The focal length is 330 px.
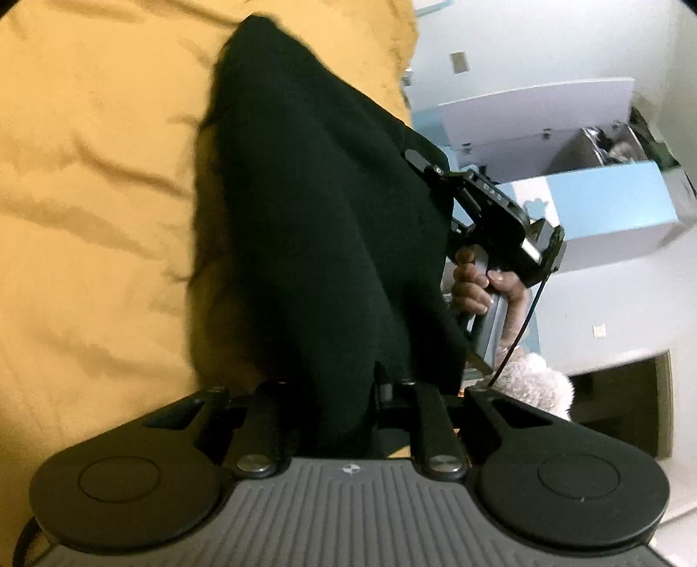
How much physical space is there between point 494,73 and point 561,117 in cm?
53.3

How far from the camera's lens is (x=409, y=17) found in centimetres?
115.9

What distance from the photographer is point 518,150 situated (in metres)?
1.823

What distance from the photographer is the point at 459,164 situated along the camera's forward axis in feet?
6.567

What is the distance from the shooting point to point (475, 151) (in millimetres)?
1888

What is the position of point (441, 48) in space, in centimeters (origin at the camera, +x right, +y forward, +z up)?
(58.8, 153.2, 147.6)

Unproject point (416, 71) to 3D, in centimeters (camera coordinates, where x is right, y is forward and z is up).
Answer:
(45.5, 171.5, 140.0)

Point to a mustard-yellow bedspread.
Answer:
(87,175)

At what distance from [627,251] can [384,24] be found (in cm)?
188.9

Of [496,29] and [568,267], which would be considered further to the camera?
[568,267]

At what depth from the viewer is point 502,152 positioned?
1866 millimetres

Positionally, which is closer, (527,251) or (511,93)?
(527,251)

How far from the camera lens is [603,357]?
1.620 meters

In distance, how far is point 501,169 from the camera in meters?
2.020

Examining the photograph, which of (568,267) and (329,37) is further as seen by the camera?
(568,267)

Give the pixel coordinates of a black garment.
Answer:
(314,210)

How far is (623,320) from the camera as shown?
62.36 inches

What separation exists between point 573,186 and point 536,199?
0.247 m

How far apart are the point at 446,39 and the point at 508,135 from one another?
71.8cm
